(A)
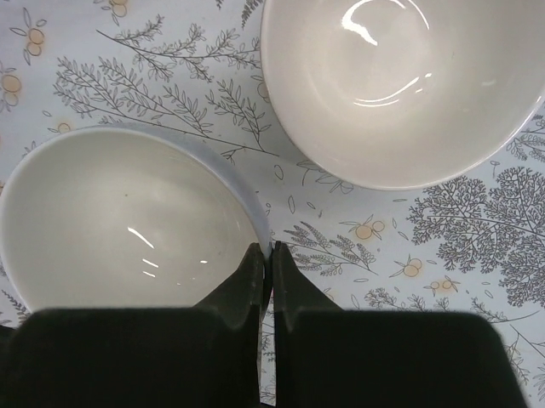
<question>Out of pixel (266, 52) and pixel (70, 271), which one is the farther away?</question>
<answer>Pixel (70, 271)</answer>
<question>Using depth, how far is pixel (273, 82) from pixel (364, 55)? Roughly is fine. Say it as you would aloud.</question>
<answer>Seventy-two millimetres</answer>
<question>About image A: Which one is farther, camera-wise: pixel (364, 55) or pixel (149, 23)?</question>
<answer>Pixel (149, 23)</answer>
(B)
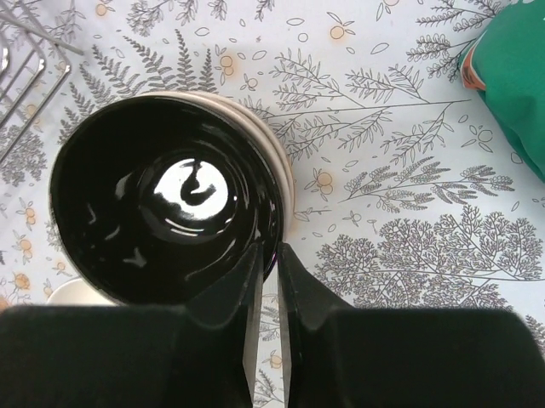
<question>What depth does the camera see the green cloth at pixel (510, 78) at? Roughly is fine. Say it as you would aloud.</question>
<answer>One hundred forty-eight millimetres</answer>
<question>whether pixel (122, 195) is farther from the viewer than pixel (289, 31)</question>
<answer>No</answer>
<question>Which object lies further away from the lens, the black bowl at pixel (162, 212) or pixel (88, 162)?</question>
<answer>The black bowl at pixel (162, 212)</answer>
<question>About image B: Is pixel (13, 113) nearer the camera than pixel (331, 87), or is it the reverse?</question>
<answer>Pixel (331, 87)</answer>
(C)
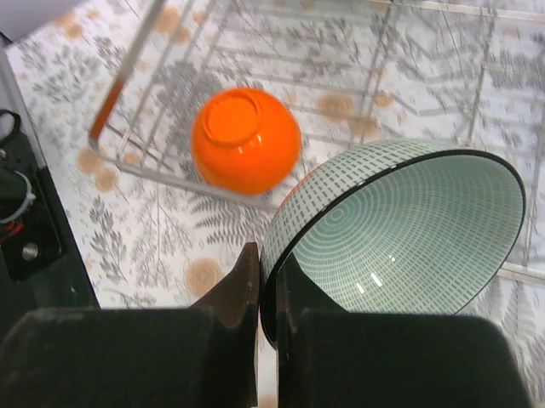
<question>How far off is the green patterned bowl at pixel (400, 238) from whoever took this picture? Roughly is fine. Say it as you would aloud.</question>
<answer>One hundred seventy-three millimetres</answer>
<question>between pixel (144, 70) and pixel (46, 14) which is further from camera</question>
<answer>Pixel (46, 14)</answer>
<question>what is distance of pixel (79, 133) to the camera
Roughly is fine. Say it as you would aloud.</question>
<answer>Four hundred twenty-nine millimetres</answer>
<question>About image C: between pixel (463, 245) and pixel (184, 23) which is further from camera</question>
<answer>Pixel (184, 23)</answer>
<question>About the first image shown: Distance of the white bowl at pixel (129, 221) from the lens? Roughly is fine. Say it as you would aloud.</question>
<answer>One hundred seventy-six millimetres</answer>
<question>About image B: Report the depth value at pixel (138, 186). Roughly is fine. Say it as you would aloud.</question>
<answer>One hundred ninety-four millimetres</answer>
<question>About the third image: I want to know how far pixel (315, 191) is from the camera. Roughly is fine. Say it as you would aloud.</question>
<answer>One hundred thirteen millimetres</answer>
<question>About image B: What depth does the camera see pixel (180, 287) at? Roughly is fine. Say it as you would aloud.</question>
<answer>One hundred ninety-two millimetres</answer>
